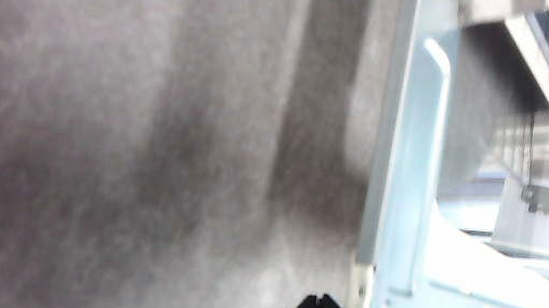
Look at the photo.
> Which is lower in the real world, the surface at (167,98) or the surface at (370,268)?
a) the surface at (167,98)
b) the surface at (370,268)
a) the surface at (167,98)
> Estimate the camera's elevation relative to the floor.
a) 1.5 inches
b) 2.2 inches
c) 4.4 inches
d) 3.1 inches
c) 4.4 inches
